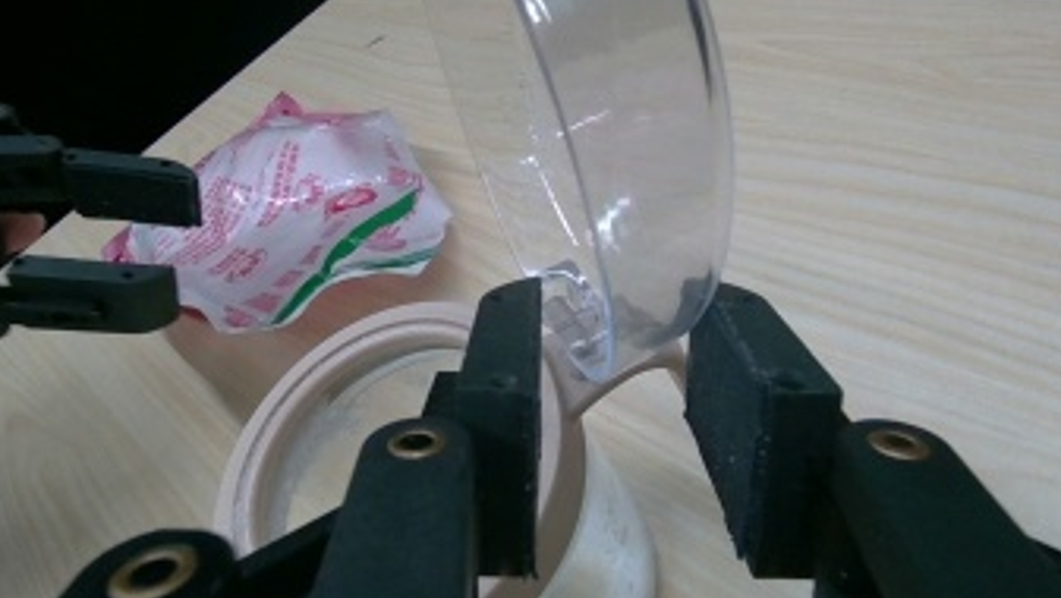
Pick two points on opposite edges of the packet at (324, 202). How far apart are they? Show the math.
True size ≈ 11.1 cm
Edge pixels: (200, 309), (401, 138)
Size in the image = √((401 − 200)² + (309 − 138)²) = 264 px
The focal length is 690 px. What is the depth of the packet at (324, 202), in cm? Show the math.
Distance from the camera = focal length × true size / size in the image = 690 × 11.1 / 264 = 29.0 cm
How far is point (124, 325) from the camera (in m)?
0.197
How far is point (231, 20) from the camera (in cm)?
68.1
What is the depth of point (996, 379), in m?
0.202
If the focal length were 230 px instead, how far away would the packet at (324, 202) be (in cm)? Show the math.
Distance from the camera = focal length × true size / size in the image = 230 × 11.1 / 264 = 9.7 cm
